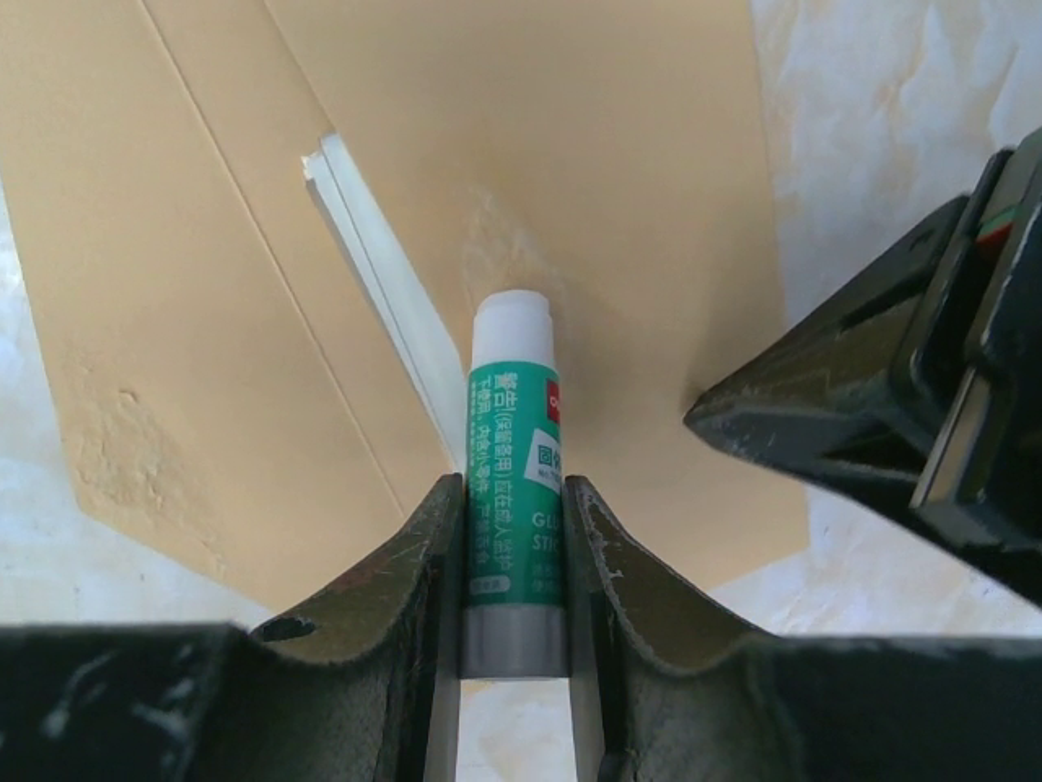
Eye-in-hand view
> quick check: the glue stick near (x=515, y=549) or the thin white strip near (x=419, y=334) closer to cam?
The glue stick.
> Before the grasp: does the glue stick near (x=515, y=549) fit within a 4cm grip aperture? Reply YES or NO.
YES.
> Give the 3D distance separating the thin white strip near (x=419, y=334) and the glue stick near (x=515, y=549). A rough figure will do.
0.06m.
